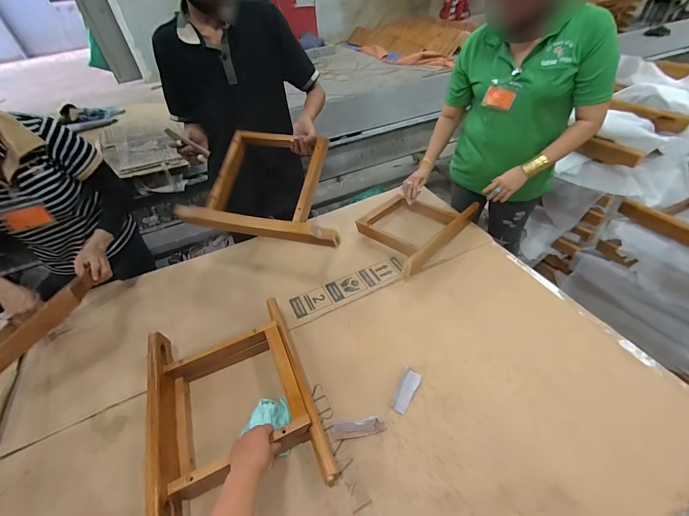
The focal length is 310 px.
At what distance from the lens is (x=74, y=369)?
36.33 inches

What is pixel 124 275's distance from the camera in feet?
3.537

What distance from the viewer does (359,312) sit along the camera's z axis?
97.5cm

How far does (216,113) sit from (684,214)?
1.820 metres

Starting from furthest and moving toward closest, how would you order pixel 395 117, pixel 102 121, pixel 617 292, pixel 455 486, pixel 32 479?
pixel 395 117, pixel 102 121, pixel 617 292, pixel 32 479, pixel 455 486

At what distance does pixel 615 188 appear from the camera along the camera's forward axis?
1.163 metres

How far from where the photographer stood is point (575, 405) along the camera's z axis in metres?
0.740

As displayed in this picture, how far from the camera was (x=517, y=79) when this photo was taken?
972 millimetres

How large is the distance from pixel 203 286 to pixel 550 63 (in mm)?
1333

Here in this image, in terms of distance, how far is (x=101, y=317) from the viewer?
3.249 ft

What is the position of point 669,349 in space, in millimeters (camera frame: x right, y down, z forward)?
(1282, 360, 1217)

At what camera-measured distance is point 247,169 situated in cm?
120.1

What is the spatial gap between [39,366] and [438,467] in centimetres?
113.4

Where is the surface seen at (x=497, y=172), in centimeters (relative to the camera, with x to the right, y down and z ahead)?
(57.8, -32.4, 116.3)

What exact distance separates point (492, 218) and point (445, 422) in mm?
940

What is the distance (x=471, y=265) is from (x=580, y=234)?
0.685m

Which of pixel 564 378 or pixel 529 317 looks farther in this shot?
pixel 529 317

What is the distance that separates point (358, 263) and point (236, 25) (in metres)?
0.802

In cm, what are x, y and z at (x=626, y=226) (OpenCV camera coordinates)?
(110.9, -12.3, 121.3)

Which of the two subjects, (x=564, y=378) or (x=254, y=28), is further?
(x=254, y=28)

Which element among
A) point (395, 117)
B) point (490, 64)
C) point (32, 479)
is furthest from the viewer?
point (395, 117)

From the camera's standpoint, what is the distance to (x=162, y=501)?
587mm
